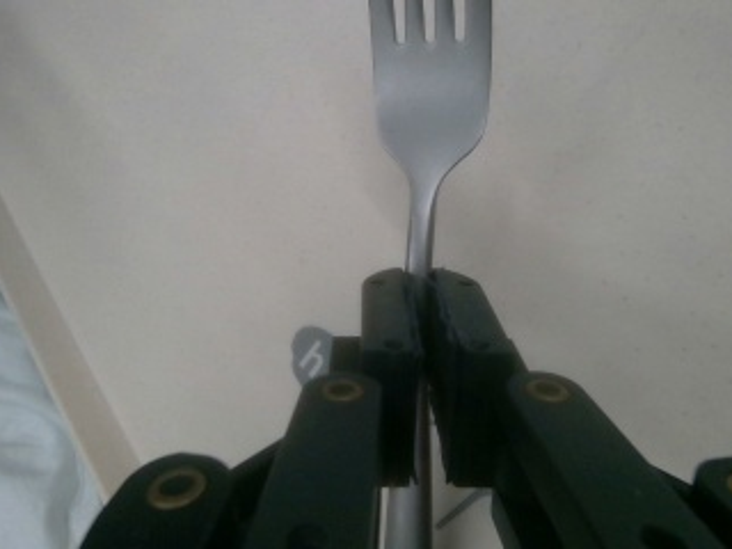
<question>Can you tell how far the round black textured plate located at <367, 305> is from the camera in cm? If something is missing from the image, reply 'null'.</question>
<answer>null</answer>
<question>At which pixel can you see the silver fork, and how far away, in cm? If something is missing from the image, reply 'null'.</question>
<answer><426, 104>, 9.2 centimeters</answer>
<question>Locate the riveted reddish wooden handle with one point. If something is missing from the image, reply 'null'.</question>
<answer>null</answer>
